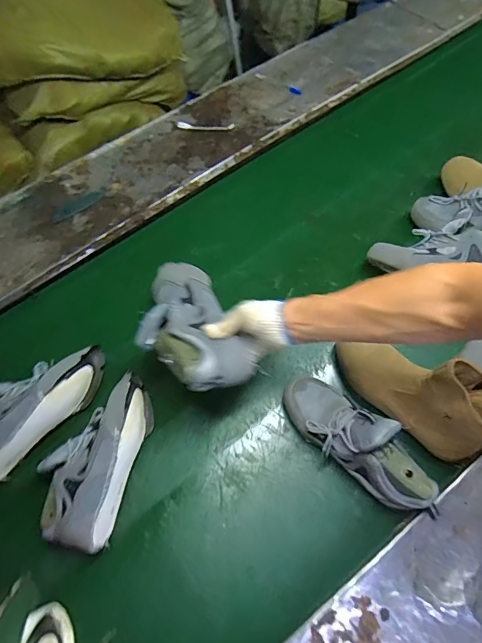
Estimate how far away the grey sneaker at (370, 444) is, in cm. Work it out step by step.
Edge pixels: (287, 386), (435, 510)
Actual size parallel to the image plane ≈ 31.2 cm
Apparent size = √((435 - 287)² + (510 - 386)²) = 193 px
Focal length ≈ 410 px
Depth = focal length · actual size / apparent size = 410 · 31.2 / 193 = 66.3 cm
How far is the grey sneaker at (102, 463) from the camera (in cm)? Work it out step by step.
Edge pixels: (128, 372), (61, 545)
Actual size parallel to the image plane ≈ 31.2 cm
Apparent size = √((128 - 61)² + (545 - 372)²) = 186 px
Depth = focal length · actual size / apparent size = 410 · 31.2 / 186 = 68.8 cm
